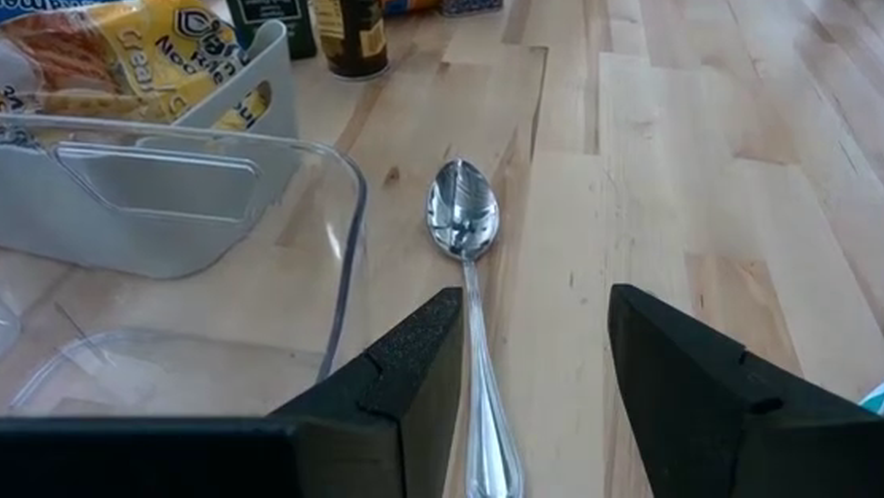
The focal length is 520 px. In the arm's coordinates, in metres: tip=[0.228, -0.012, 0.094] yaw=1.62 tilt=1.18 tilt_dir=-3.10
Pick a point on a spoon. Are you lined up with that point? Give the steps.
Spoon: pixel (463, 212)
Spot straight below the gripper: (513, 497)
Gap right in the image ≈ -0.022 m
Gap up in the image ≈ 0.133 m
Image right, in the arm's axes = (cos(yaw), sin(yaw)) = (cos(1.62), sin(1.62)) = (-0.049, 0.999)
Image up, in the arm's axes = (-sin(yaw), cos(yaw)) = (-0.999, -0.049)
Move = gap right × image right + gap up × image up = -0.022 × (-0.049, 0.999) + 0.133 × (-0.999, -0.049) = (-0.132, -0.028) m
Target = tip + move = (0.228, -0.012) + (-0.132, -0.028) = (0.096, -0.040) m
Length of the move = √((-0.132)² + (-0.028)²) = 0.135 m
Lined up (within 0.02 m)? 0.135 ≥ 0.02, so no
